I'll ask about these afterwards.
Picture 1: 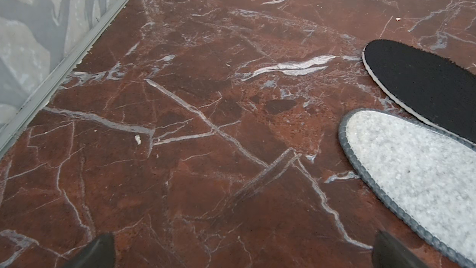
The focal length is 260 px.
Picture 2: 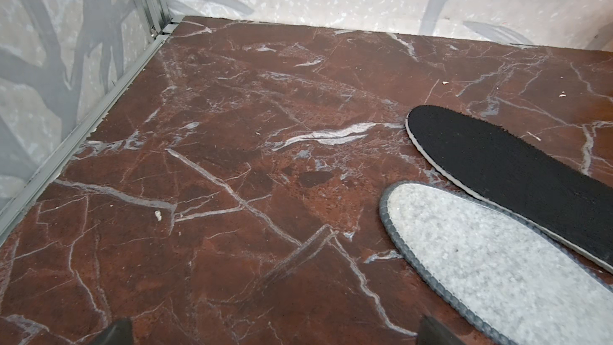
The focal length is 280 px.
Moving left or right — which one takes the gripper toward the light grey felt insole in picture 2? right
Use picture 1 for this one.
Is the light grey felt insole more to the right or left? right
